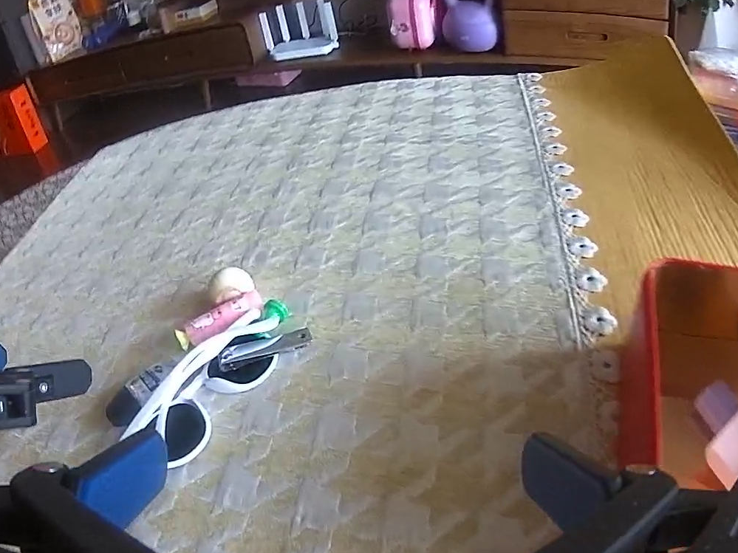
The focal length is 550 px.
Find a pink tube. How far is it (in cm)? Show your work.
Pixel: (229, 311)
Endpoints: (179, 341), (260, 295)
Size in pixels = √((260 - 179)² + (341 - 295)²) = 93 px
Physical size ≈ 5.9 cm
Depth = focal length × physical size / size in pixels = 550 × 5.9 / 93 = 34.9 cm
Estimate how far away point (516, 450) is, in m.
0.255
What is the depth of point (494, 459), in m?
0.254
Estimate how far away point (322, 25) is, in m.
1.732
